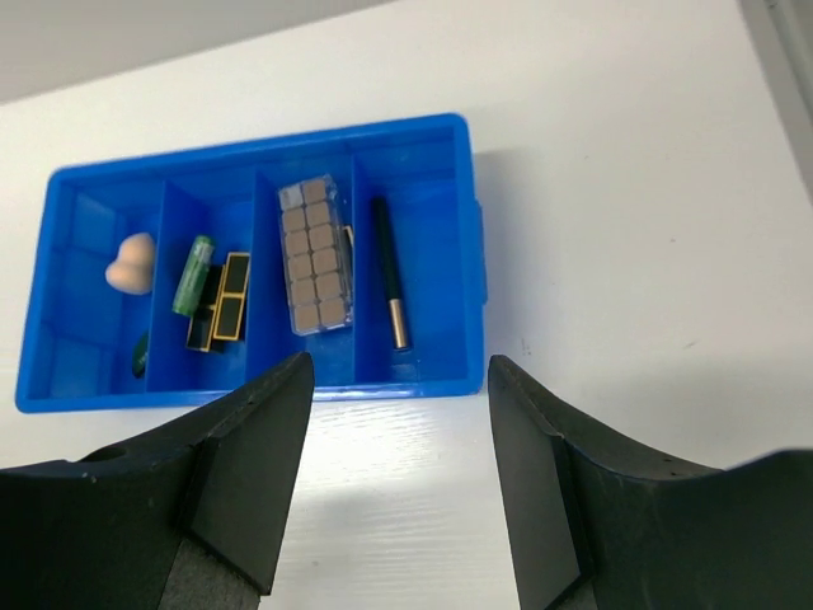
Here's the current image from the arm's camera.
Should you shift left or right to be lined up with the blue bin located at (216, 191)?
left
How far should the end effector advance along its axis to be level with the blue bin? Use centimeters. Number only.
27.1
